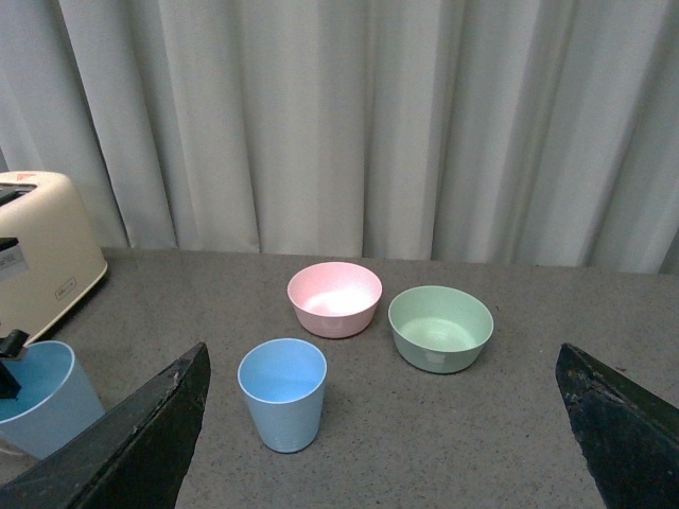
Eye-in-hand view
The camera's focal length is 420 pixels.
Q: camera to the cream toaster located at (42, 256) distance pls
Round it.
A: 51 cm
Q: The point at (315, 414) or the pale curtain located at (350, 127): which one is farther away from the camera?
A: the pale curtain located at (350, 127)
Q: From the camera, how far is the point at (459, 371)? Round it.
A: 47 cm
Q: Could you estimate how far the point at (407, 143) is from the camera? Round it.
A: 60 cm
